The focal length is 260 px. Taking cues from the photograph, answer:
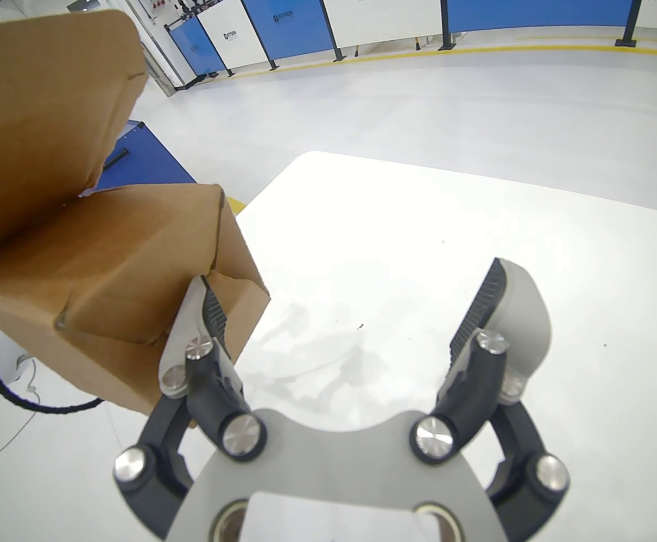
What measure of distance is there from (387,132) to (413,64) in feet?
4.00

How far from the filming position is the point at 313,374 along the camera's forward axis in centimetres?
39.6

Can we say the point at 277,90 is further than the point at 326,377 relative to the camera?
Yes

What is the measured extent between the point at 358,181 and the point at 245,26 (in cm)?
471.0

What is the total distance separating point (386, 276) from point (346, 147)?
5.993 feet

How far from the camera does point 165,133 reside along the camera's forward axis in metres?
3.90

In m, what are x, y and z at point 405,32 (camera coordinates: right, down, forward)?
(0.834, -2.561, 2.566)

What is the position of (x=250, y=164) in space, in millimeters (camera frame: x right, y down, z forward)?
(-718, -1002, 2388)

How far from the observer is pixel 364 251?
495 millimetres

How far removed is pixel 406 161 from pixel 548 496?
1.83 meters

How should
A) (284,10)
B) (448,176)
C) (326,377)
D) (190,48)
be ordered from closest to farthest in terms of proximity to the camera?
(326,377) < (448,176) < (284,10) < (190,48)

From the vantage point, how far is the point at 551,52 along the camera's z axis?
1.81 m

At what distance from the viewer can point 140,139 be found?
3.729 ft

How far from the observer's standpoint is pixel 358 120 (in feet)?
7.10

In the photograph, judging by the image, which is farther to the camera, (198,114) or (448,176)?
(198,114)

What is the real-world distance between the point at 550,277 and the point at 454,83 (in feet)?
7.75

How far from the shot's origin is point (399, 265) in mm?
452

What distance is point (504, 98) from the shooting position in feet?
5.50

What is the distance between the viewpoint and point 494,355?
7.0cm

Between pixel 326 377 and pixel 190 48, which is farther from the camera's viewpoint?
pixel 190 48

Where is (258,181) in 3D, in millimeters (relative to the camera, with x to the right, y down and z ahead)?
(-577, -757, 2167)

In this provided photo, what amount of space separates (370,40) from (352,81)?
714 millimetres

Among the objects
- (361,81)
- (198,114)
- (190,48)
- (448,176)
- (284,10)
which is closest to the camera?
(448,176)
